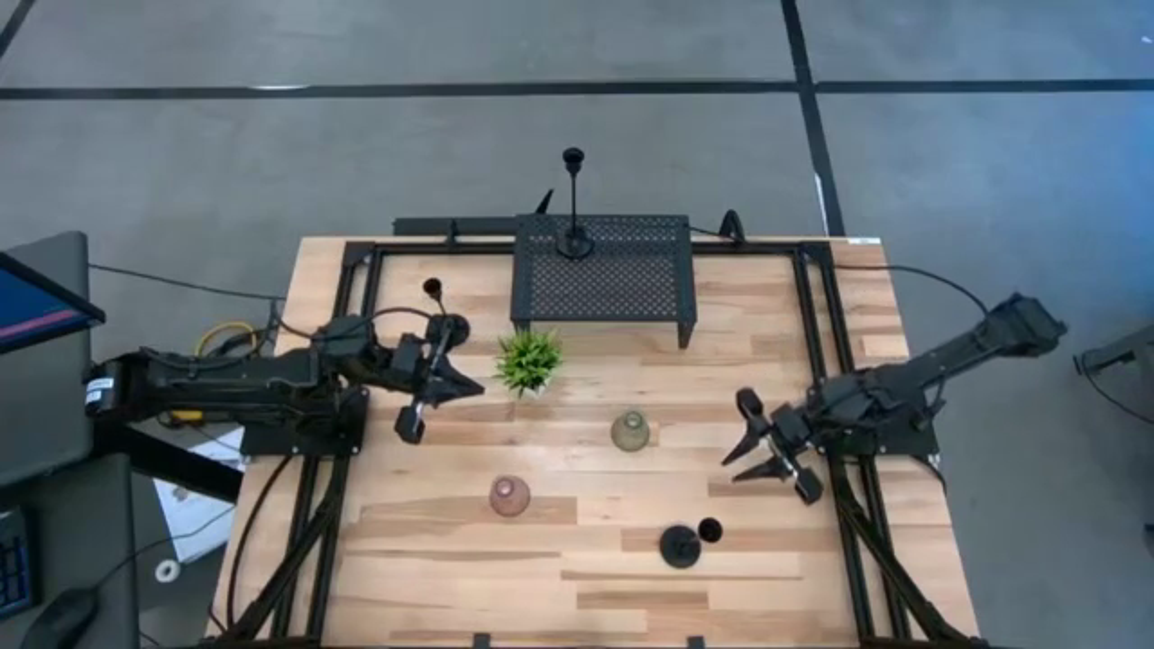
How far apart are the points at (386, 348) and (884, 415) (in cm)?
70.1
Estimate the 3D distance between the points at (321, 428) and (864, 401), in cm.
83.0
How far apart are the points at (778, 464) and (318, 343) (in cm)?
66.0
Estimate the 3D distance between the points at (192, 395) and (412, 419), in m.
0.335
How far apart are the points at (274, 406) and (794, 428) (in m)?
0.776
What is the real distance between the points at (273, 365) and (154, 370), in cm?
14.3
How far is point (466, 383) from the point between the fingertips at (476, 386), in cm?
1.6
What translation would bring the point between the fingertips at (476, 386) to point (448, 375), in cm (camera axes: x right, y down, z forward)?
-4.1, -1.5, 0.0
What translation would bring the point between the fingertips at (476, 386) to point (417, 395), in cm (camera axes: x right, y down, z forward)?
-8.0, 1.1, -1.3
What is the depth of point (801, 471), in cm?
80.9
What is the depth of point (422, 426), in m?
0.827
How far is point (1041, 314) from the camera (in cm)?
83.3
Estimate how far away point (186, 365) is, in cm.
78.5
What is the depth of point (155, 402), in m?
0.789
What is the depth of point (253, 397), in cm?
87.7
